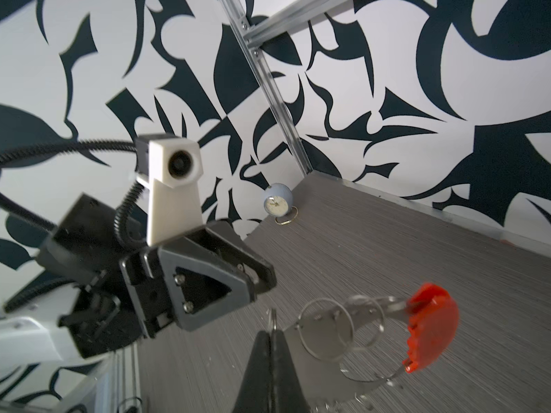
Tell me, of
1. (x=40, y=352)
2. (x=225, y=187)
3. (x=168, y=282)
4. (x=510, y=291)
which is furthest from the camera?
(x=225, y=187)

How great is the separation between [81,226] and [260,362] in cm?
21.4

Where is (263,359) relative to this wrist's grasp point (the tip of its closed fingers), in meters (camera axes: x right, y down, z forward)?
(-0.002, -0.005, -0.020)

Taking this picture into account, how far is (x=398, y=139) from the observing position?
479 mm

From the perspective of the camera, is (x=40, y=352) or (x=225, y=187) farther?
(x=225, y=187)

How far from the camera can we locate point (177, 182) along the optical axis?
6.98 inches

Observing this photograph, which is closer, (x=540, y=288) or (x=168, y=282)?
(x=168, y=282)

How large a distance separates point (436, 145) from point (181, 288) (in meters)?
0.472

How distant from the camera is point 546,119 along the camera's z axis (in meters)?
0.293

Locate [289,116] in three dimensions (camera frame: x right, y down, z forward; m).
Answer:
(0.041, -0.265, 0.728)

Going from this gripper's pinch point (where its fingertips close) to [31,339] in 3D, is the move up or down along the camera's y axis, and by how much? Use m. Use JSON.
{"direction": "down", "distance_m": 0.069}

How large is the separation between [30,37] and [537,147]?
0.836 metres

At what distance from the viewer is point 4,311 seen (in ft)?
0.732

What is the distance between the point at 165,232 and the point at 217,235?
0.045 m

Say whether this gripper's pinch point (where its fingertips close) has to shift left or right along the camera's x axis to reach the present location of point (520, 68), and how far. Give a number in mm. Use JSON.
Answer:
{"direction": "right", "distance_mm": 295}

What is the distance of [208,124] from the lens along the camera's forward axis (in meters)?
0.633

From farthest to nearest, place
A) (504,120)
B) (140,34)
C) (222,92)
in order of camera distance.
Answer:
(222,92) > (140,34) > (504,120)

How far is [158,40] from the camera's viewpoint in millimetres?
522

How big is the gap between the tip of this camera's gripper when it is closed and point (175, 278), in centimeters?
10.3

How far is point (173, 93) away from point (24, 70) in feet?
0.850

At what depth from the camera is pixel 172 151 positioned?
169 millimetres

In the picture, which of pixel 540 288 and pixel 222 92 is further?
pixel 222 92

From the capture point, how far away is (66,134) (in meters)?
0.484

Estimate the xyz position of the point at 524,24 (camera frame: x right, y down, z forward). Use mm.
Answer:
(271, -186, 258)

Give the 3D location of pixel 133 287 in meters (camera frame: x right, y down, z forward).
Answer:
(-0.104, 0.056, 0.167)

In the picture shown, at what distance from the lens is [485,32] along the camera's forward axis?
0.285m

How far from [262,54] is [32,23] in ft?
1.510
